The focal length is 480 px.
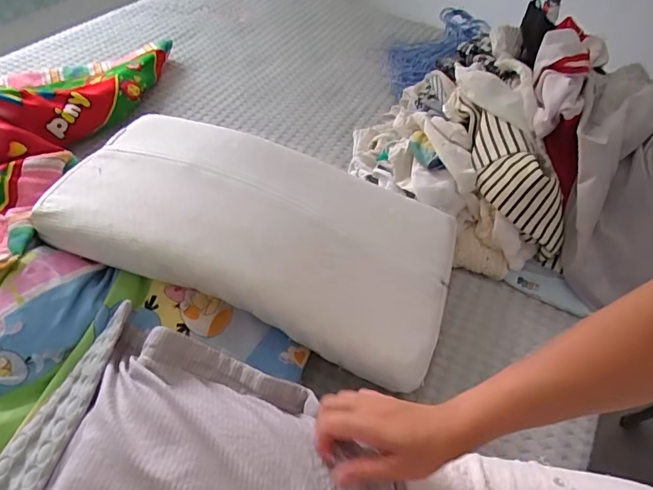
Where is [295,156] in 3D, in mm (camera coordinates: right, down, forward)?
(-51, -144, 788)

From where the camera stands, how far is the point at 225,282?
60.3 centimetres

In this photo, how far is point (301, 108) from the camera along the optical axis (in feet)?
3.723

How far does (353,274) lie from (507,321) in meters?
0.276

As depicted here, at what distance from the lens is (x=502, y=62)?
85.5 cm

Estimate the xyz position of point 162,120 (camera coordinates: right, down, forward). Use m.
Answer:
(-0.281, -0.212, 0.828)

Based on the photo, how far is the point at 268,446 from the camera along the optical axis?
474mm

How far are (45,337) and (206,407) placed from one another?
22.9 cm

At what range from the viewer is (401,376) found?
0.617m

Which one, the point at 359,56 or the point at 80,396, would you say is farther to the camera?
the point at 359,56

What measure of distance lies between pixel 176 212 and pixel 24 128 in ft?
1.399

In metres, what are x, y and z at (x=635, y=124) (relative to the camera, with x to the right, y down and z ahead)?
(0.473, -0.184, 0.742)

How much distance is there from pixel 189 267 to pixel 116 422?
7.79 inches

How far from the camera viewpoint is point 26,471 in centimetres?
47.9

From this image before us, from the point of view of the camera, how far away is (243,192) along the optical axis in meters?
0.698

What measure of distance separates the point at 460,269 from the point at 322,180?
0.920 ft

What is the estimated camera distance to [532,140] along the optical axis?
0.777 metres

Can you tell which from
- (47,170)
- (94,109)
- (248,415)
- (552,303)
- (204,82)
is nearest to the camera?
(248,415)

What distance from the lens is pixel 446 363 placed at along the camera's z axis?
71.0 centimetres

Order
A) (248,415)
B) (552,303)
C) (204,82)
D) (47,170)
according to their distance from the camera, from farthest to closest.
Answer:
(204,82) > (552,303) > (47,170) > (248,415)

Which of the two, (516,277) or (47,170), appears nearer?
(47,170)

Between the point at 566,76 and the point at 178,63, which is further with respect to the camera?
the point at 178,63

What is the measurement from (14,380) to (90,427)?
0.158 m
